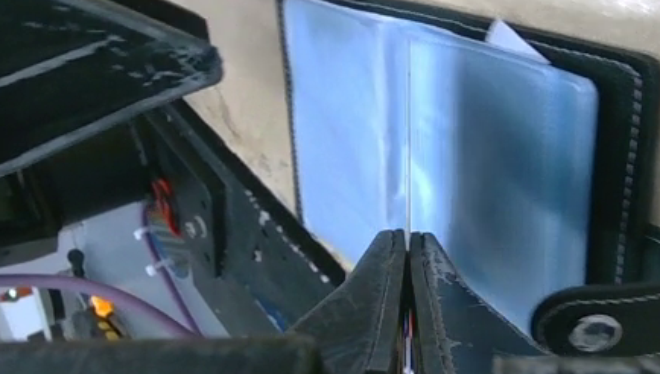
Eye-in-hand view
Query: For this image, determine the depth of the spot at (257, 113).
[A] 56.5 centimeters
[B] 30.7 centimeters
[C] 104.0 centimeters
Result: B
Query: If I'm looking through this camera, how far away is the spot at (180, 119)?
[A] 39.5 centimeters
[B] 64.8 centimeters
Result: A
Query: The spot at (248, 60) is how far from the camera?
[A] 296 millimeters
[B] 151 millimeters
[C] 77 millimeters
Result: A
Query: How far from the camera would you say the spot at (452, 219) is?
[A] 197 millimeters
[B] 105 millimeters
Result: A
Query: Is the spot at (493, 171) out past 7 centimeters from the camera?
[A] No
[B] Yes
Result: B
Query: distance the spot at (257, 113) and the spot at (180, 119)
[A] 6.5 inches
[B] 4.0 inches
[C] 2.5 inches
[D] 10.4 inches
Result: B
